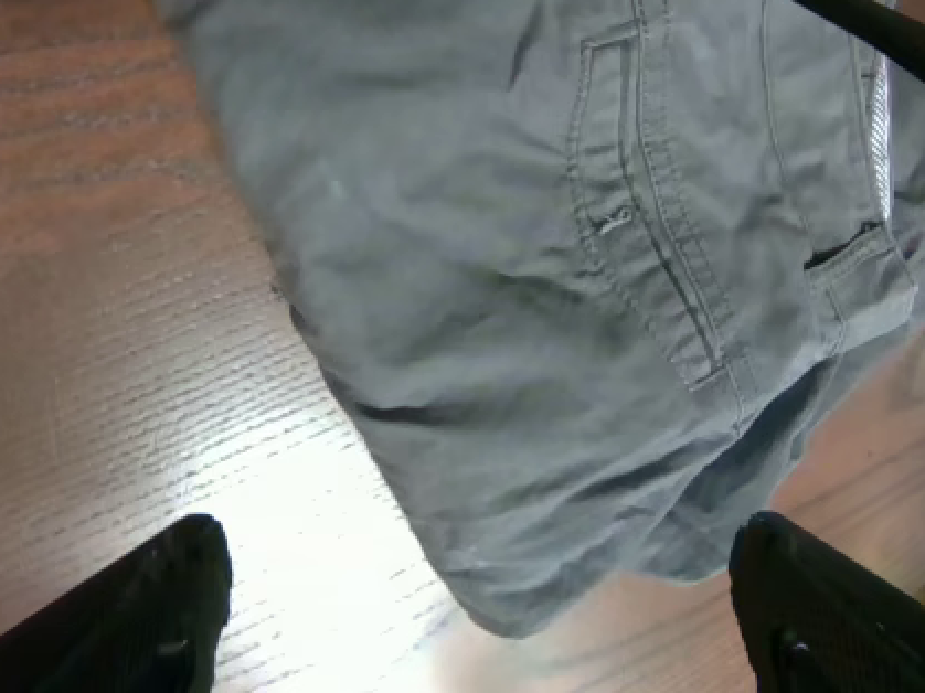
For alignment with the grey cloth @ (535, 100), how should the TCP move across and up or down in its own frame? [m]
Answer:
0.018 m to the right and 0.023 m up
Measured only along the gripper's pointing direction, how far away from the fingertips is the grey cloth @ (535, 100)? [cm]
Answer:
18.9 cm
